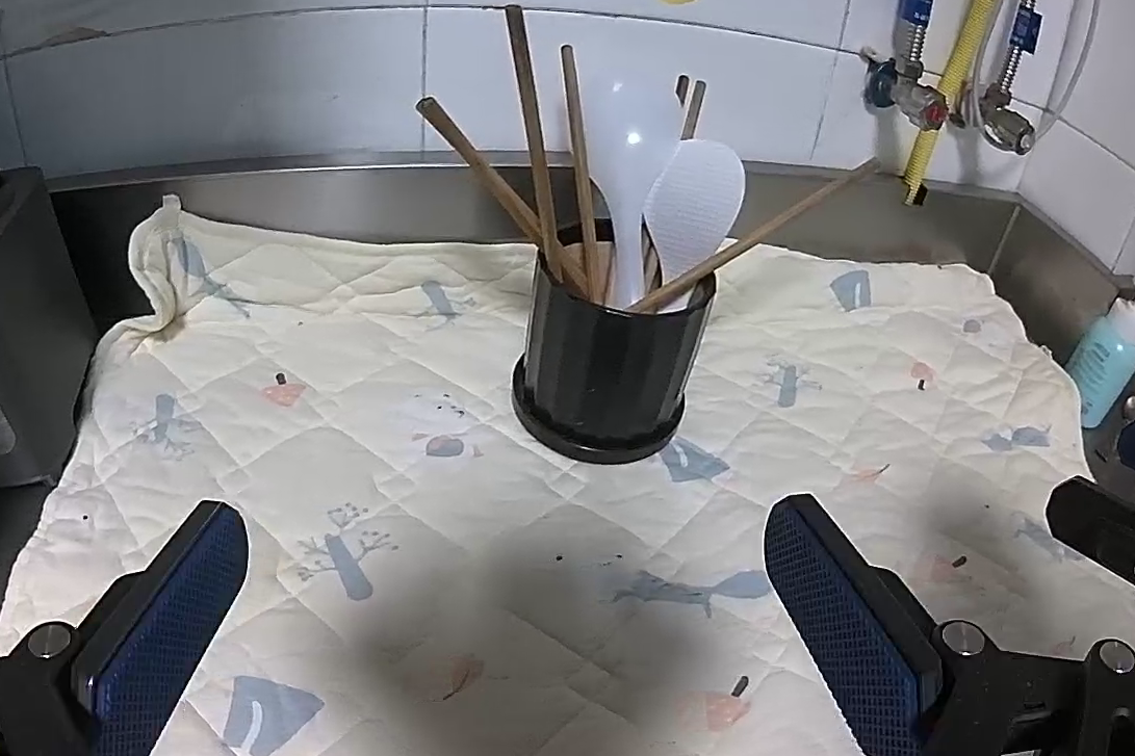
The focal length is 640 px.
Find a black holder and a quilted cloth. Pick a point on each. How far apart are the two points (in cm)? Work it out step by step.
Black holder: at (596, 375), depth ≈ 34.4 cm
Quilted cloth: at (504, 689), depth ≈ 26.1 cm
Difference in the image plane ≈ 14.9 cm
Depth difference = 34.4 - 26.1 = 8.3 cm
Distance = sqrt(difference in the image plane^2 + depth difference^2) = sqrt(14.9^2 + 8.3^2) = 17.1 cm
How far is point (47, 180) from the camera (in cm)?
40.4
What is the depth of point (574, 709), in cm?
25.5
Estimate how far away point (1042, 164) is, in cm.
50.8
